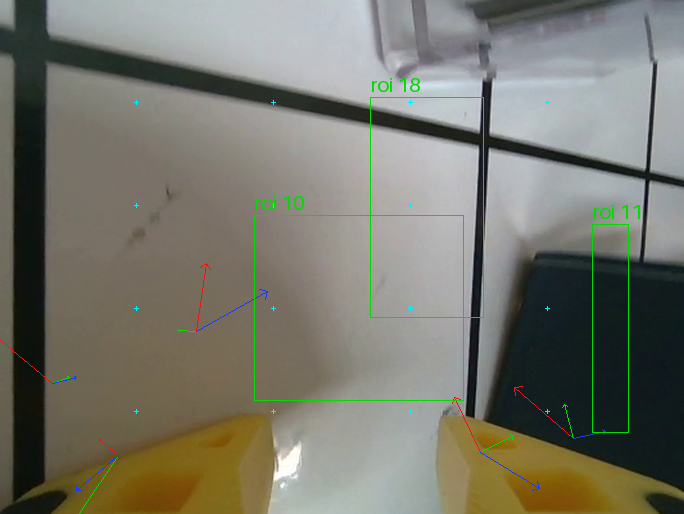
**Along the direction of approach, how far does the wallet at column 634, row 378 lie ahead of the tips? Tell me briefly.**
The wallet at column 634, row 378: 0.9 in.

